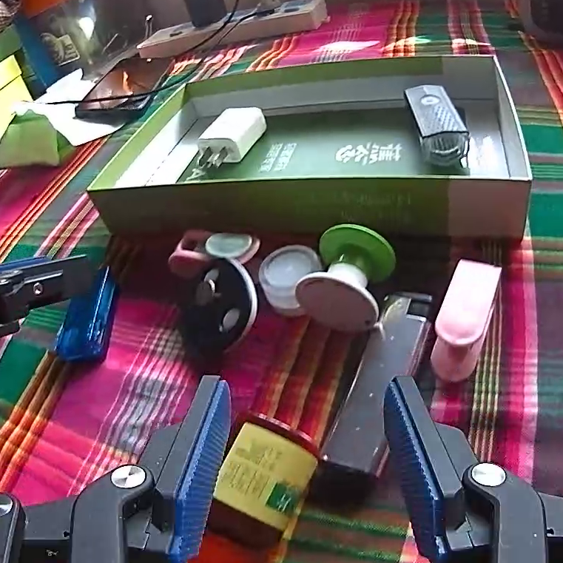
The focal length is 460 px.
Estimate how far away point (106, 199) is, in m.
0.247
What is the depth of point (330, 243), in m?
0.189
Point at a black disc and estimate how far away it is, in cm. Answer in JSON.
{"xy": [217, 311], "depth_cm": 18.8}
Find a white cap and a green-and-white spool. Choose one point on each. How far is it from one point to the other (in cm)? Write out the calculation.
White cap: at (284, 278), depth ≈ 19.1 cm
Green-and-white spool: at (347, 282), depth ≈ 16.3 cm
Difference in the image plane ≈ 2.4 cm
Depth difference = 19.1 − 16.3 = 2.8 cm
Straight-line distance = √(difference in the image plane² + depth difference²) = √(2.4² + 2.8²) = 3.7 cm
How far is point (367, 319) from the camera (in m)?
0.174
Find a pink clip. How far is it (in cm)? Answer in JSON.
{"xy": [465, 319], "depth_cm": 15.0}
